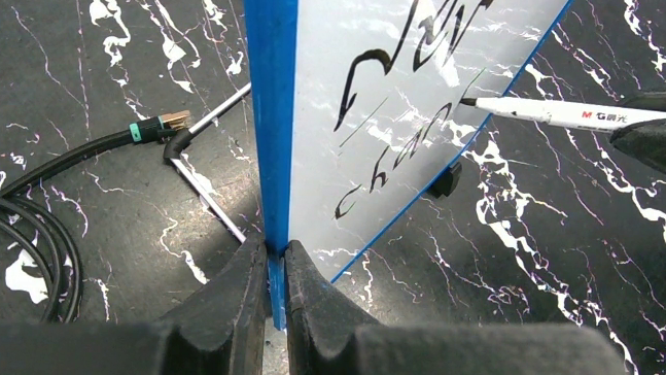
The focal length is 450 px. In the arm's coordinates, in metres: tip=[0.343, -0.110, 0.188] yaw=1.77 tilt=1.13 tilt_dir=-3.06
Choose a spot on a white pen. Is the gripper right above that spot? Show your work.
White pen: at (569, 114)
Going straight down, the gripper lands at: (274, 244)
Offset right in the picture ≈ 0.118 m
Offset up in the picture ≈ 0.054 m
Picture right, in the arm's axes = (cos(yaw), sin(yaw)) = (cos(1.77), sin(1.77)) = (-0.198, 0.980)
Picture up, in the arm's axes = (-sin(yaw), cos(yaw)) = (-0.980, -0.198)
Move = offset right · picture right + offset up · picture up = 0.118 · (-0.198, 0.980) + 0.054 · (-0.980, -0.198) = (-0.076, 0.105) m
New position = tip + move = (0.343, -0.110) + (-0.076, 0.105) = (0.267, -0.005) m
Length of the move = √((-0.076)² + 0.105²) = 0.130 m
Lined up (within 0.02 m)? 0.130 ≥ 0.02, so no
